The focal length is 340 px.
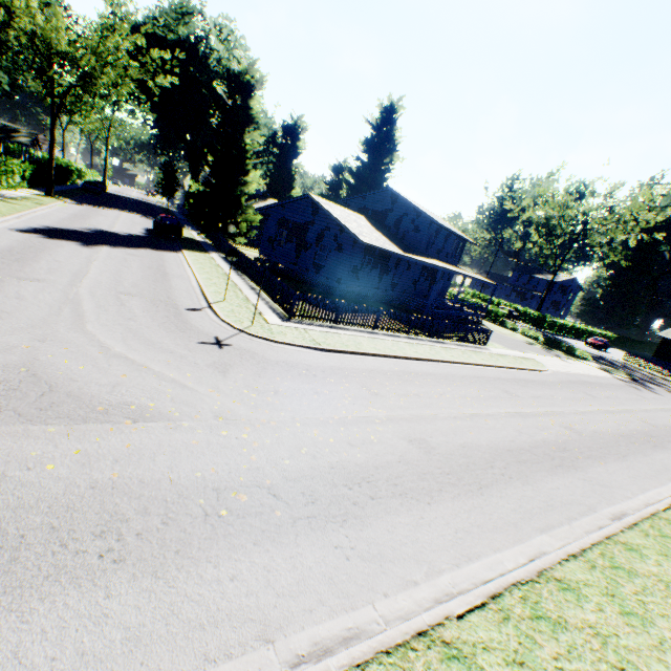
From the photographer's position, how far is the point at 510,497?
7.32 m

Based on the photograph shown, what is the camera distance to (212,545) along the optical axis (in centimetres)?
435

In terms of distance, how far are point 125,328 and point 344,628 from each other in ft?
29.8

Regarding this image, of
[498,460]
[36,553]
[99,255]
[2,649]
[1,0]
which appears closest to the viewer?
[2,649]

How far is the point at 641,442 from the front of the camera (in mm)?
13570

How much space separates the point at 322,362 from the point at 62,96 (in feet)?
108

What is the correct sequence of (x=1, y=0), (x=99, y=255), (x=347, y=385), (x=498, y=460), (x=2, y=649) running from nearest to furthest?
(x=2, y=649), (x=498, y=460), (x=347, y=385), (x=99, y=255), (x=1, y=0)

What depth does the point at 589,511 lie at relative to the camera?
7.74 metres

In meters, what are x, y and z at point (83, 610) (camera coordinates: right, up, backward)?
(-2.51, -2.74, -3.34)

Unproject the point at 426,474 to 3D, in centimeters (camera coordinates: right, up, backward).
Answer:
(195, -298, -720)

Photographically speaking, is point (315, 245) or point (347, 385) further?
point (315, 245)

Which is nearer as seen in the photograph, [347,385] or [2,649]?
[2,649]

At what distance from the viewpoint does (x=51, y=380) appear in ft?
21.4

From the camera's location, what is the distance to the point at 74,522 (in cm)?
411

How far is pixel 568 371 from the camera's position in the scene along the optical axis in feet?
79.2

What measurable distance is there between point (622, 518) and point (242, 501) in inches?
345

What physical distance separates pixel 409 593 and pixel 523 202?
6282cm

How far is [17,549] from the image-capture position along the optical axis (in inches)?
144

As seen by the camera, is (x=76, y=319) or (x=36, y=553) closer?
(x=36, y=553)

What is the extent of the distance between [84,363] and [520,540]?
9.52 meters

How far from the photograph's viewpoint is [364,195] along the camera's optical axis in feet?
114

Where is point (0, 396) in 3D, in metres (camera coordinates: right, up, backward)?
(-5.70, -1.04, -5.71)

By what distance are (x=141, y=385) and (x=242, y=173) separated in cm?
2815
